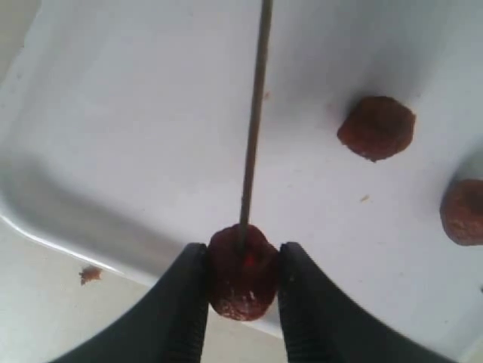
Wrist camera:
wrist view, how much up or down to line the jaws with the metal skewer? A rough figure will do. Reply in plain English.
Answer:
68 mm up relative to the gripper axis.
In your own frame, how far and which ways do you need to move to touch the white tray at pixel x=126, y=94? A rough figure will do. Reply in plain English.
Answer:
You'd move 41 mm to the left, 51 mm up and 32 mm forward.
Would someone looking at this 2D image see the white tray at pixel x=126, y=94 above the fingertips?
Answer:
Yes.
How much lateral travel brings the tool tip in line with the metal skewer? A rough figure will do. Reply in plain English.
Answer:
7 mm to the right or so.
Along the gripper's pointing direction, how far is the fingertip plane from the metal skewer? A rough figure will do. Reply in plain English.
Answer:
About 39 mm along the axis.
